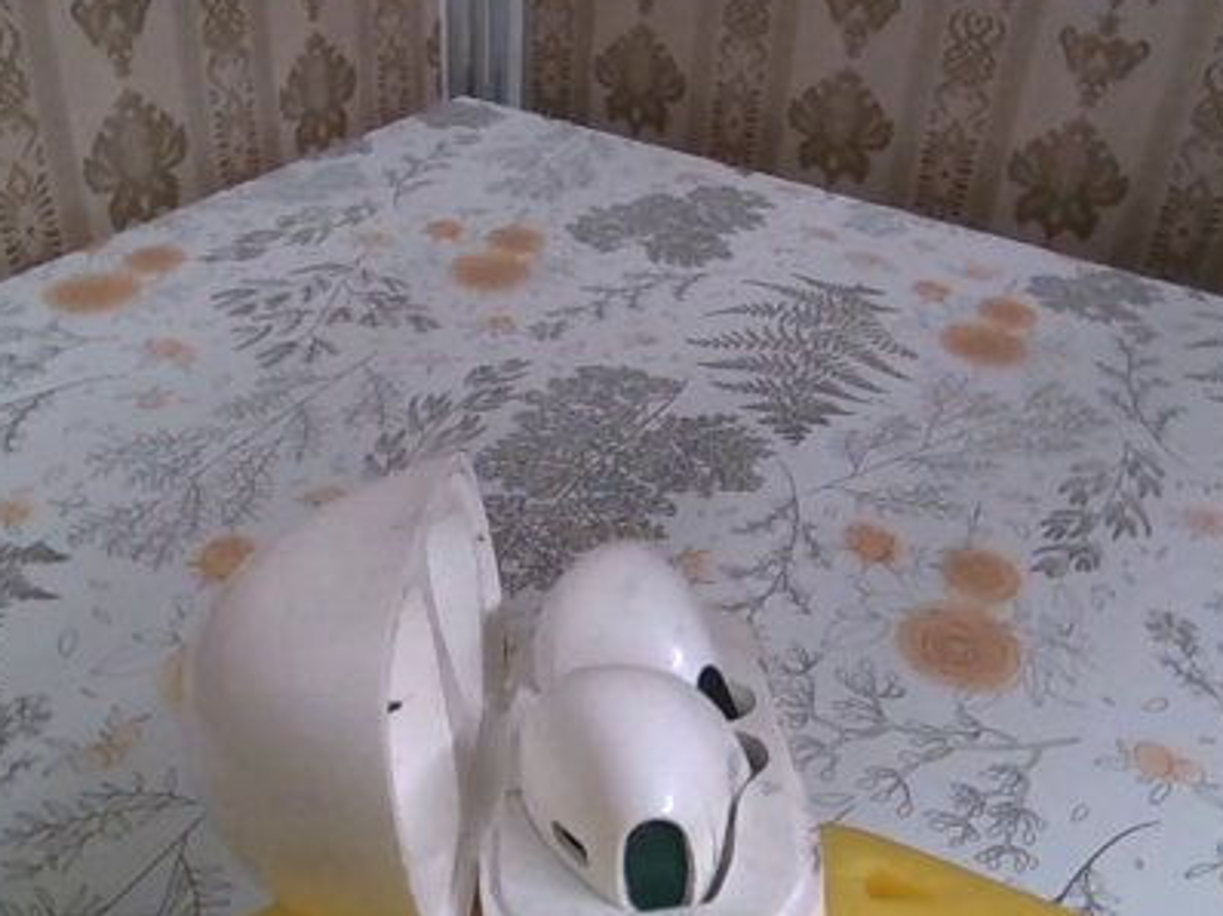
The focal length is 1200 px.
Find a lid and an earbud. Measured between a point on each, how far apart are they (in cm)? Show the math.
Lid: at (339, 665), depth ≈ 6.3 cm
Earbud: at (634, 773), depth ≈ 6.6 cm
Offset in the image plane ≈ 1.7 cm
Depth offset = 6.6 − 6.3 = 0.3 cm
Total distance = √(offset in the image plane² + depth offset²) = √(1.7² + 0.3²) = 1.7 cm
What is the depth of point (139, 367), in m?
0.49
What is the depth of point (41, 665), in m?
0.35
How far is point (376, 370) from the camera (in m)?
0.50
